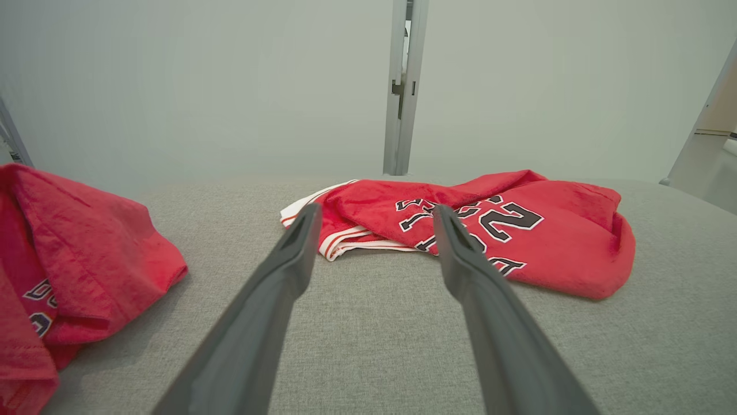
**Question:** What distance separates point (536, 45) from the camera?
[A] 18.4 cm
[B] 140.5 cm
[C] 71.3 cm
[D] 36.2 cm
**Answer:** C

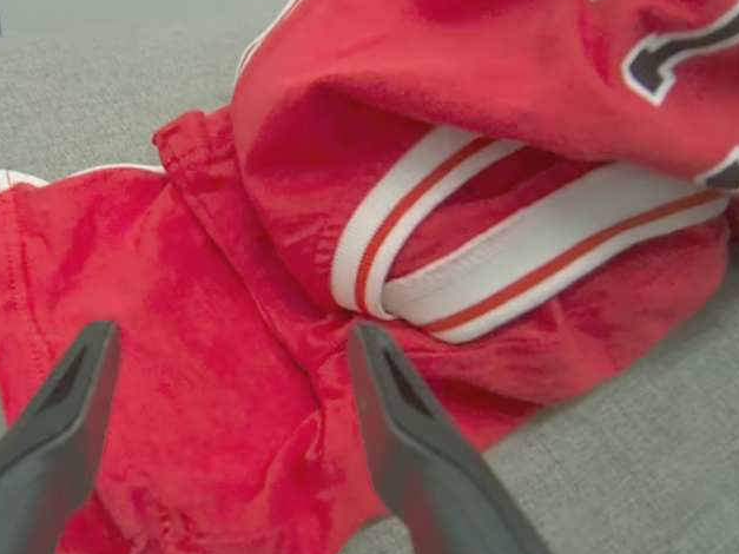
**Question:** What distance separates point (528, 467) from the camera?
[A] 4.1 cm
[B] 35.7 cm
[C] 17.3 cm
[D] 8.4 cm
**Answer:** C

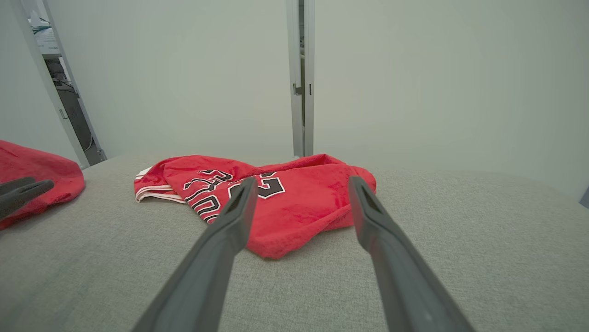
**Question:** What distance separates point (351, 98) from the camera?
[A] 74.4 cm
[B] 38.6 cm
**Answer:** A

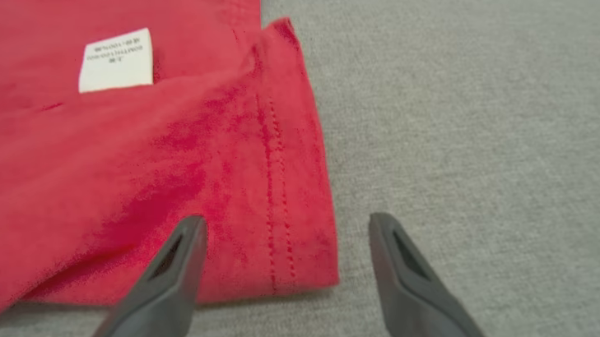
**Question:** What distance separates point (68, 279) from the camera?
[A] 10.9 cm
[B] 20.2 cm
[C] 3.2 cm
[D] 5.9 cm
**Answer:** A

